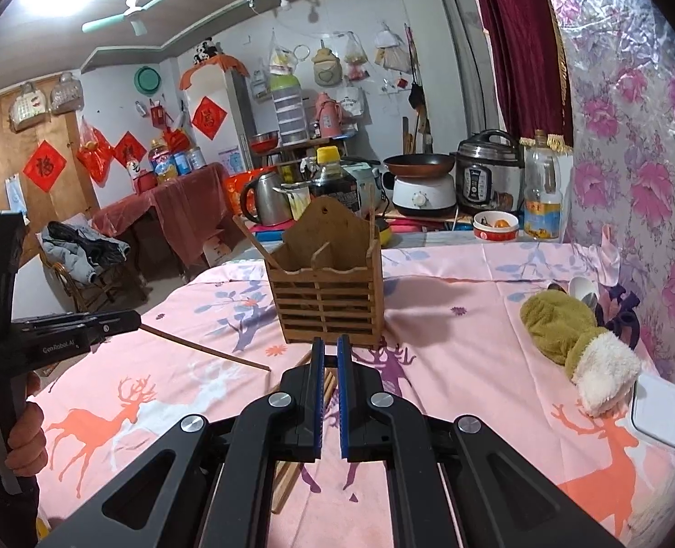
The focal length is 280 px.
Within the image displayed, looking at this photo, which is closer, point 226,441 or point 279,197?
point 226,441

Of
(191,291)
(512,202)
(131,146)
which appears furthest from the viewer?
(131,146)

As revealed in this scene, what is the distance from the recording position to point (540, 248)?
0.497 m

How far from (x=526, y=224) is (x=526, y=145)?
40.6cm

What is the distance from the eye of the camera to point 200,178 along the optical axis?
1.839m

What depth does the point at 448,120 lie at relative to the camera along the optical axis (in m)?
1.836

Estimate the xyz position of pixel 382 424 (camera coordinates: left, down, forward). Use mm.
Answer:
(-13, 43, 71)

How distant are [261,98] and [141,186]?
1.473m

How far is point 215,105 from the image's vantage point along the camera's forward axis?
2.033 metres

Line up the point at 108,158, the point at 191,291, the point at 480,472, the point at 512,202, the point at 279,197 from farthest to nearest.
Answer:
the point at 108,158
the point at 279,197
the point at 512,202
the point at 191,291
the point at 480,472

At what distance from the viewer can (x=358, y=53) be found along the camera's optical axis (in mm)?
1835

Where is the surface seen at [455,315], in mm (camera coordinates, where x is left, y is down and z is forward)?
(-177, 62, 394)

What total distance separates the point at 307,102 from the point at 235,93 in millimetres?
686

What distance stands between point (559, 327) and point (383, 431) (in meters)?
0.308

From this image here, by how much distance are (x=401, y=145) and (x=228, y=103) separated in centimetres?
157.4

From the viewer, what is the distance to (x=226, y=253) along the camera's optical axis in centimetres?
222.7

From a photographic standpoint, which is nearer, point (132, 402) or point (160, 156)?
point (132, 402)

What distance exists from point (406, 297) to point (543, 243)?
0.365 metres

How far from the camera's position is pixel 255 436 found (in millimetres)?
60

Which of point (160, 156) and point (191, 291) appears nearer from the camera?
point (191, 291)

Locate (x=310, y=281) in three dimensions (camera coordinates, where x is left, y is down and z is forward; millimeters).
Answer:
(35, 10, 354)

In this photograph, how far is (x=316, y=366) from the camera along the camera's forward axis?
3.78 inches

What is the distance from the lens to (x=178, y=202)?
1.630 metres
